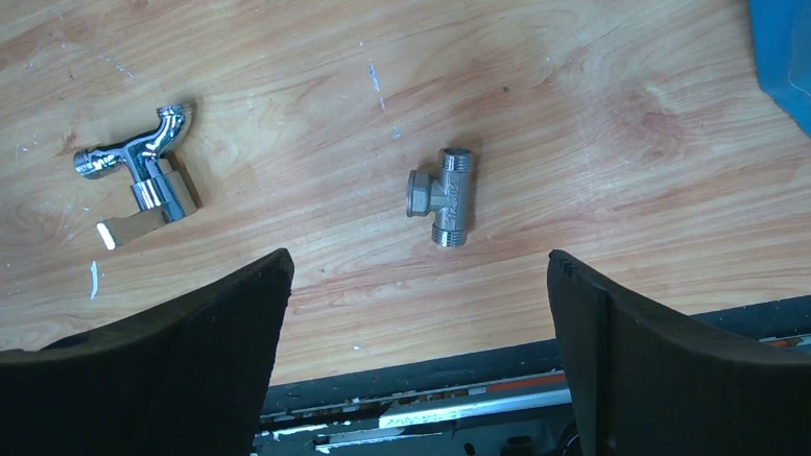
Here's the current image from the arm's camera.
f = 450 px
If only the right half of the picture were kept, would the chrome tap be cropped out?
1: no
2: yes
2: yes
In this photo, which edge of the T-shaped fitting faces toward the chrome tap: right or left?
1: right
2: left
2: left
